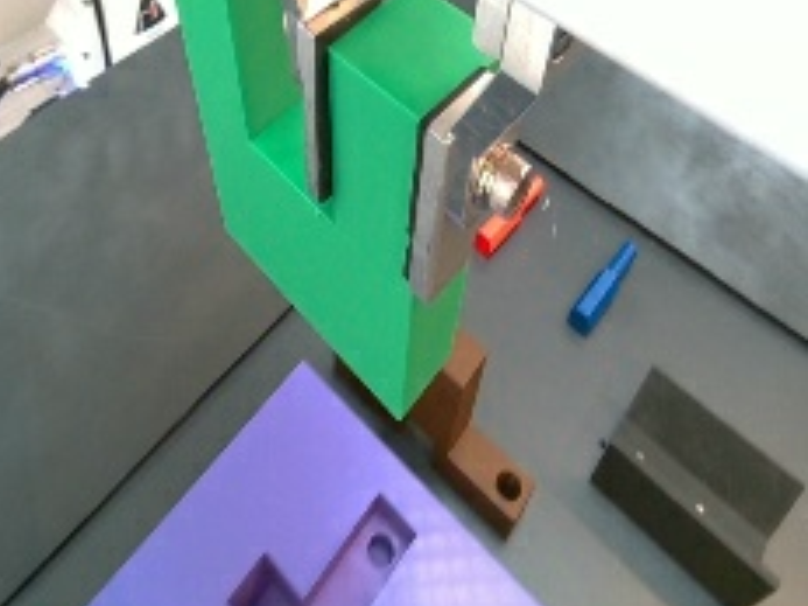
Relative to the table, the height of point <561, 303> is 0mm.
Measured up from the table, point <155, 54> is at 159mm.
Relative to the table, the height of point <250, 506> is 53mm.
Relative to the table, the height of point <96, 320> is 73mm.
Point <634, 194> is 18mm above the table.
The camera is 404mm above the table.
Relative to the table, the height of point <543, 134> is 17mm.
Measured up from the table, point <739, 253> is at 24mm.
